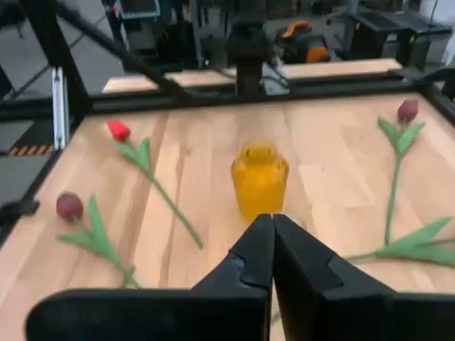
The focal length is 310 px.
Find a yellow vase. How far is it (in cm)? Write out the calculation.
Location: (259, 167)
Edges: (235, 186), (287, 175)
Size in the image = sqrt((287 - 235)**2 + (186 - 175)**2) = 53 px
True size ~ 6.5 cm
Distance = focal length * true size / size in the image = 310 * 6.5 / 53 = 38.0 cm
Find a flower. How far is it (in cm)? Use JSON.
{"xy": [118, 128], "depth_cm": 55.6}
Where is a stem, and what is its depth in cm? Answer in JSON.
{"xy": [398, 157], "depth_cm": 49.6}
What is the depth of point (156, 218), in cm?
43.1
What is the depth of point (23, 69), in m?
3.071
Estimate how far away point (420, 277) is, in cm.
34.4
